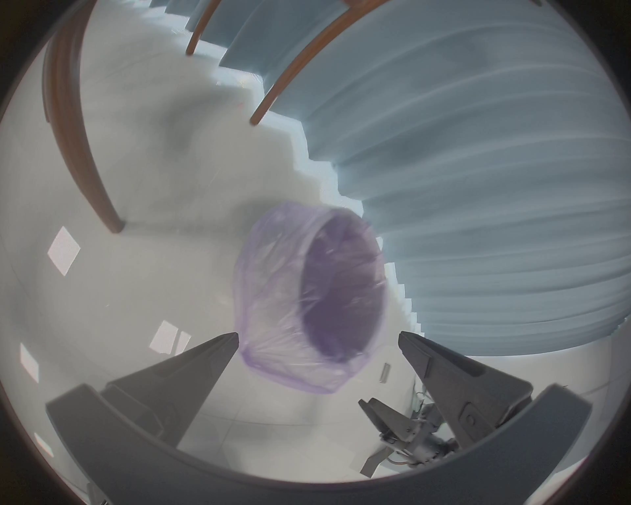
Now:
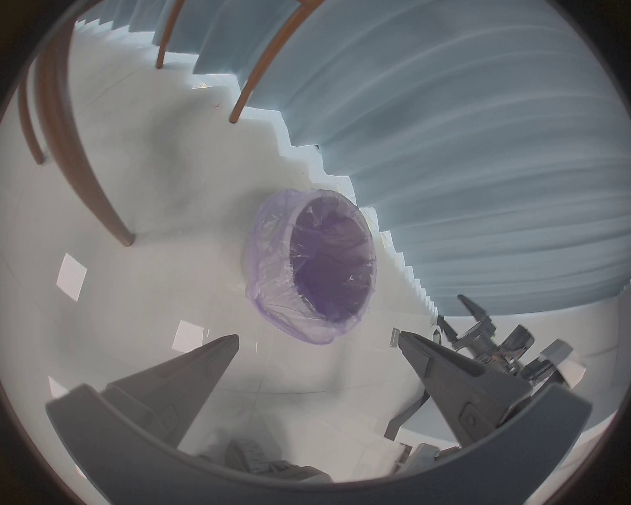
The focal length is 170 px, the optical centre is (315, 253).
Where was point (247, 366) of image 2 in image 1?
[225, 388]
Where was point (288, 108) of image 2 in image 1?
[310, 120]
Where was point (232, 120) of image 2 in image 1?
[252, 122]
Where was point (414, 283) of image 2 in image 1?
[410, 316]
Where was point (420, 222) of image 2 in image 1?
[426, 257]
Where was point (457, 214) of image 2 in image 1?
[465, 252]
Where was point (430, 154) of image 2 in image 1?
[446, 188]
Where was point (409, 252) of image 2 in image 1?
[411, 285]
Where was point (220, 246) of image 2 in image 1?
[215, 253]
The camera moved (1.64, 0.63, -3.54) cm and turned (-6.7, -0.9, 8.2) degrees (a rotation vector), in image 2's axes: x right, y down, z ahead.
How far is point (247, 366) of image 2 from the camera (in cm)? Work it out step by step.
In image 1: (225, 388)
Lens distortion: too large to triangulate
Estimated depth ~ 36.3 cm
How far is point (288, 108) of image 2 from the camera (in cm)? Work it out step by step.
In image 1: (310, 120)
Lens distortion: too large to triangulate
Estimated depth ~ 43.8 cm
